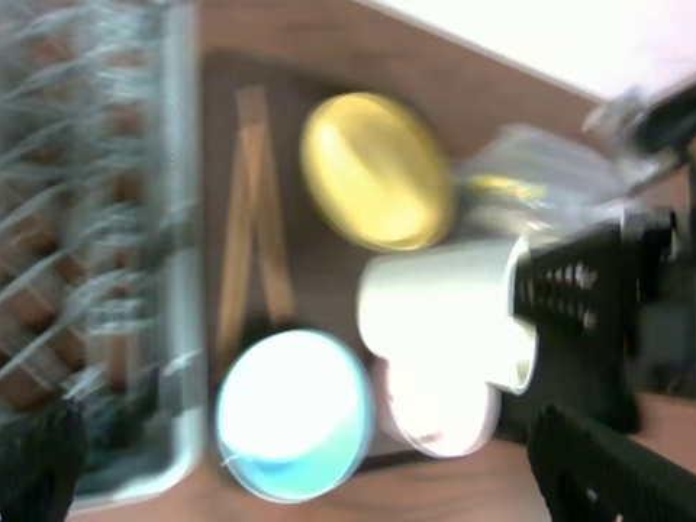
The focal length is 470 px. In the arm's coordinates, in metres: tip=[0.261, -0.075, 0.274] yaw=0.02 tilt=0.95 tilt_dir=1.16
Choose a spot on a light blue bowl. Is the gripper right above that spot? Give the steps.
Light blue bowl: at (287, 471)
Where the gripper would land: (95, 437)
Gap right in the image ≈ 0.144 m
Gap up in the image ≈ -0.023 m
Image right, in the arm's axes = (cos(yaw), sin(yaw)) = (cos(0.02), sin(0.02)) = (1.000, 0.020)
Image up, in the arm's axes = (-sin(yaw), cos(yaw)) = (-0.020, 1.000)
Move = gap right × image right + gap up × image up = 0.144 × (1.000, 0.020) + (-0.023) × (-0.020, 1.000) = (0.144, -0.020) m
New position = tip + move = (0.261, -0.075) + (0.144, -0.020) = (0.405, -0.095) m
Length of the move = √(0.144² + (-0.020)²) = 0.145 m
Lined up (within 0.02 m)? 0.145 ≥ 0.02, so no
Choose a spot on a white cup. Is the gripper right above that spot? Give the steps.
White cup: at (461, 335)
Where the gripper would land: (95, 437)
Gap right in the image ≈ 0.168 m
Gap up in the image ≈ 0.058 m
Image right, in the arm's axes = (cos(yaw), sin(yaw)) = (cos(0.02), sin(0.02)) = (1.000, 0.020)
Image up, in the arm's axes = (-sin(yaw), cos(yaw)) = (-0.020, 1.000)
Move = gap right × image right + gap up × image up = 0.168 × (1.000, 0.020) + 0.058 × (-0.020, 1.000) = (0.167, 0.061) m
New position = tip + move = (0.261, -0.075) + (0.167, 0.061) = (0.428, -0.014) m
Length of the move = √(0.167² + 0.061²) = 0.178 m
Lined up (within 0.02 m)? 0.178 ≥ 0.02, so no
